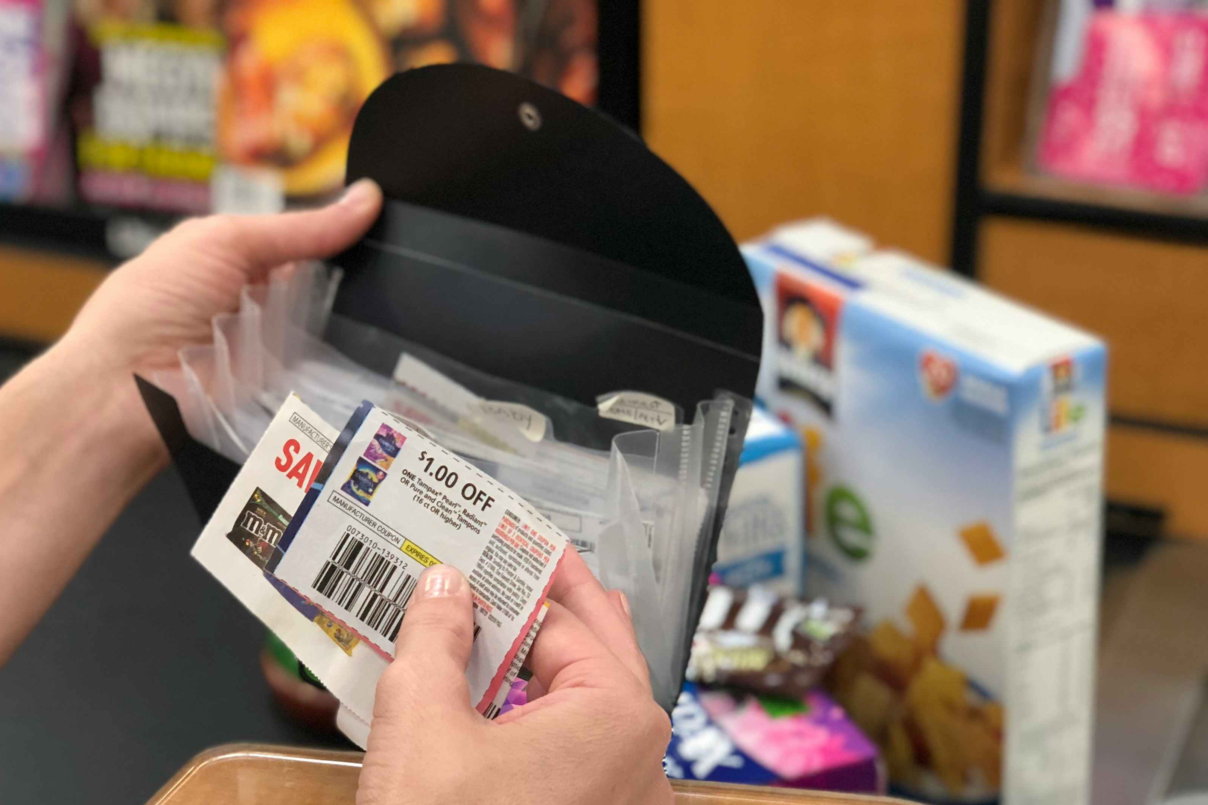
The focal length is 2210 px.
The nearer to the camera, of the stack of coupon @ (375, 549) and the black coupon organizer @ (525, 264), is the stack of coupon.
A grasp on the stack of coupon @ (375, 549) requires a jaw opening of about 9.4 centimetres.
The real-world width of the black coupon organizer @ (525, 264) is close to 17.7 centimetres.
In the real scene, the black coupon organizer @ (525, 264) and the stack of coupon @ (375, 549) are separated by 15.4 centimetres, point to point.
